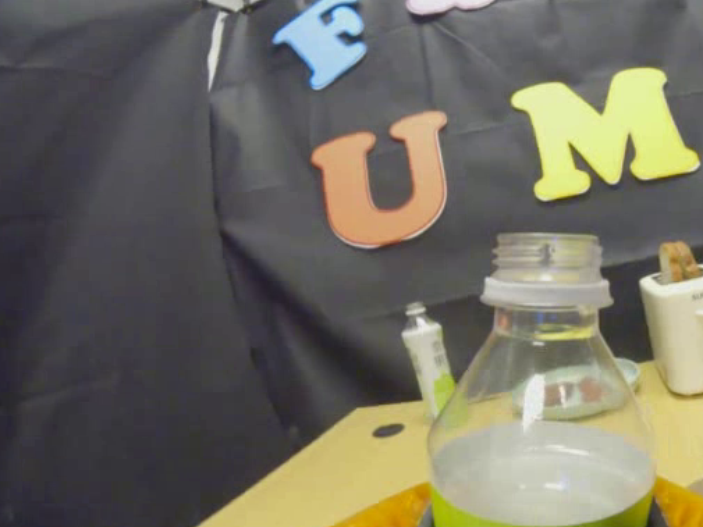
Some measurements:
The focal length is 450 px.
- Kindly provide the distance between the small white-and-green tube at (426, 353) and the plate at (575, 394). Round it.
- 22 inches
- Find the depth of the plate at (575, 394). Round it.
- 4 inches
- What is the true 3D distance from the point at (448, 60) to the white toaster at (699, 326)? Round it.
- 33 inches
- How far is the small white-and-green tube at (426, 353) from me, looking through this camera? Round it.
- 25 inches
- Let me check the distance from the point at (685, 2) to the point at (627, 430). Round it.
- 45 inches
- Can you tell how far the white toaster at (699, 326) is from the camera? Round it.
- 16 inches
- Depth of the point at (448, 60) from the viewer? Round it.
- 36 inches
